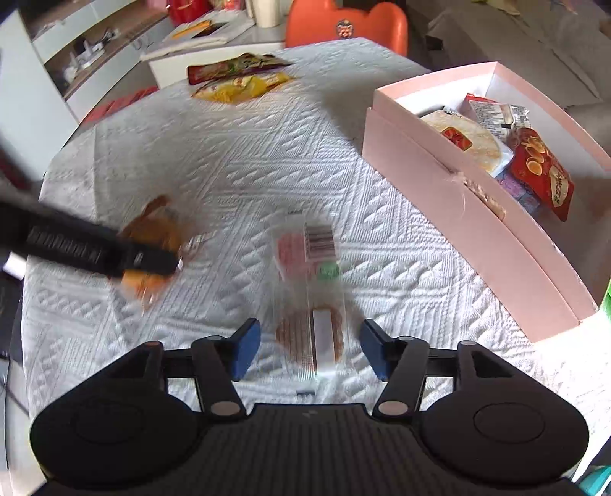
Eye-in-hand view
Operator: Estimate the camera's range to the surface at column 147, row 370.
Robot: 6.7cm
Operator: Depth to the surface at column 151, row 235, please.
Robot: 19.3cm
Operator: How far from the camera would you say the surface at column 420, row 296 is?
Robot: 17.1cm
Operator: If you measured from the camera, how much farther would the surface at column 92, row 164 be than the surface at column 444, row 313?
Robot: 9.2cm
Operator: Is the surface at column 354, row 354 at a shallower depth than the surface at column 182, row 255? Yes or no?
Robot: yes
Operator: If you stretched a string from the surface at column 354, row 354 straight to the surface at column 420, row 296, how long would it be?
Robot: 5.6cm
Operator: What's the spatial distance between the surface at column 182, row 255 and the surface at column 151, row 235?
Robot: 3.1cm
